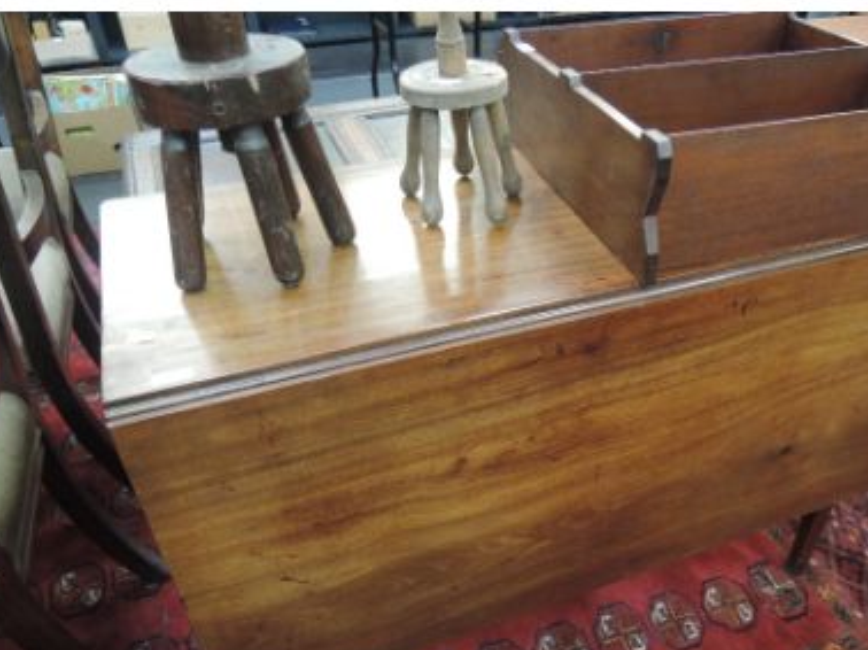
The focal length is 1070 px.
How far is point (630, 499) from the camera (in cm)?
140.0
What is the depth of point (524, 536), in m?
1.353
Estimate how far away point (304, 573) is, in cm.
123.6
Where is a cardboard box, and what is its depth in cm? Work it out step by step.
Location: (90, 120)
Opposite edges: (83, 74), (102, 171)
Apparent size = sqrt((102 - 83)^2 + (171 - 74)^2) = 99 px
True size ≈ 27.9 cm
Distance from the camera = focal length * true size / apparent size = 1070 * 27.9 / 99 = 301.5 cm
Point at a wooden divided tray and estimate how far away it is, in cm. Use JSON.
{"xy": [745, 138], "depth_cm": 118.3}
